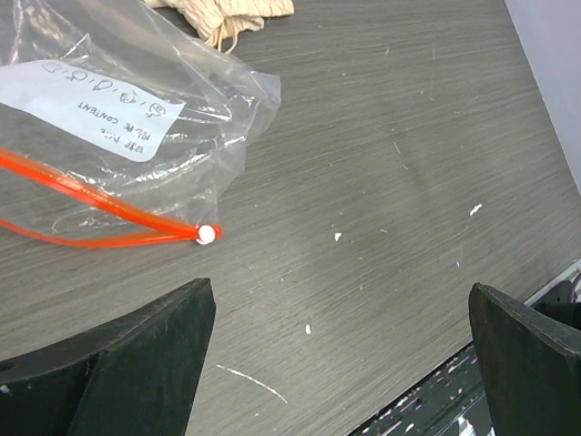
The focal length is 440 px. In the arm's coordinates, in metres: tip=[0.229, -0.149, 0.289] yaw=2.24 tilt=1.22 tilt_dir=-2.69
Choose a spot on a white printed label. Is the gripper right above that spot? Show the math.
White printed label: pixel (99, 109)
Going straight down, the gripper lands at: (177, 332)
Error right in the picture ≈ -0.086 m
Error up in the picture ≈ 0.135 m
Picture right, in the arm's axes = (cos(yaw), sin(yaw)) = (cos(2.24), sin(2.24)) = (-0.620, 0.784)
Picture up, in the arm's axes = (-sin(yaw), cos(yaw)) = (-0.784, -0.620)
Move = error right * picture right + error up * picture up = -0.086 * (-0.620, 0.784) + 0.135 * (-0.784, -0.620) = (-0.053, -0.151) m
Goal = tip + move = (0.229, -0.149) + (-0.053, -0.151) = (0.176, -0.300) m
Distance to move = sqrt((-0.053)^2 + (-0.151)^2) = 0.160 m
Lined up (within 0.02 m)? 0.160 >= 0.02, so no
